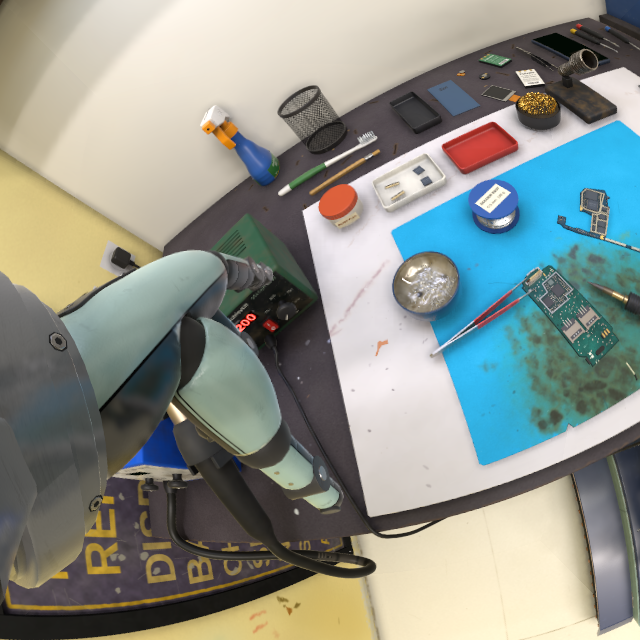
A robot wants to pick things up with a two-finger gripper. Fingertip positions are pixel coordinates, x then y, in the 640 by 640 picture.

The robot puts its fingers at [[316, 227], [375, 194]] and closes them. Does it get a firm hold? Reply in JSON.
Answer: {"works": true}

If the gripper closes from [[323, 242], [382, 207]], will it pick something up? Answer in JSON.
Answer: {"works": false, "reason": "slips"}

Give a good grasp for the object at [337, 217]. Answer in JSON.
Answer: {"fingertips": [[322, 227], [366, 192]]}

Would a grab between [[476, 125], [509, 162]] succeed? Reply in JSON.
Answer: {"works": true}

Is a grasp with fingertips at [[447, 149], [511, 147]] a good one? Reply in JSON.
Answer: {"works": false, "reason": "too_narrow"}

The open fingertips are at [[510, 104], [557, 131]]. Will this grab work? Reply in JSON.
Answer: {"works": true}

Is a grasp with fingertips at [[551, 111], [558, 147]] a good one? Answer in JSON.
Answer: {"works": false, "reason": "finger_hits_object"}

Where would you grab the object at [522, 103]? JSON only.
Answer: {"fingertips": [[508, 108], [568, 123]]}

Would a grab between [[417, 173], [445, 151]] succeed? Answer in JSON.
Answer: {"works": false, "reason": "blocked"}

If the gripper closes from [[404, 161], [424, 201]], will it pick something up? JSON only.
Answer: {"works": true}

